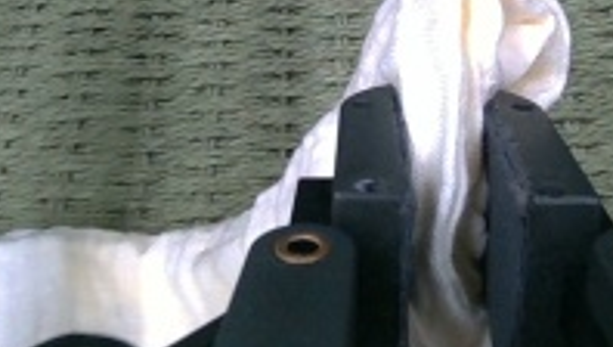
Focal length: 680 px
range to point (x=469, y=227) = 85 millimeters.
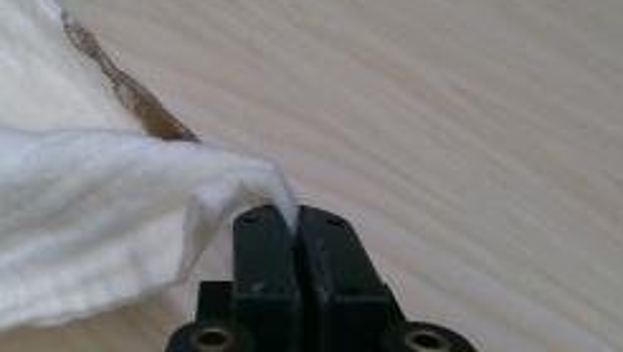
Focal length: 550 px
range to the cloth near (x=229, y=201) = 127 millimeters.
